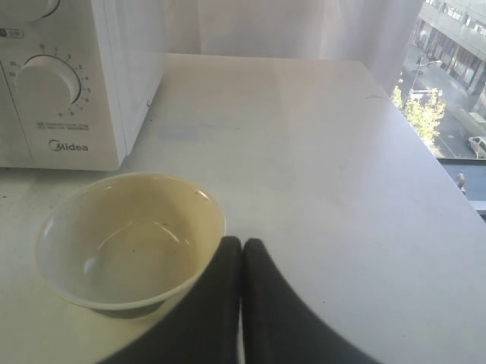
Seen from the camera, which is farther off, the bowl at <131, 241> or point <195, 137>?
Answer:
point <195, 137>
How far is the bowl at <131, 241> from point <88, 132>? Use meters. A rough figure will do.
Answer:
0.11 meters
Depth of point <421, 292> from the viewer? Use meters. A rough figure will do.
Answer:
0.29 meters
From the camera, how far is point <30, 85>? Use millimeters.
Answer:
312 millimeters
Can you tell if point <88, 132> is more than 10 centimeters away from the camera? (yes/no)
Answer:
yes
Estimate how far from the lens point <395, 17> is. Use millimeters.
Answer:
702 millimeters
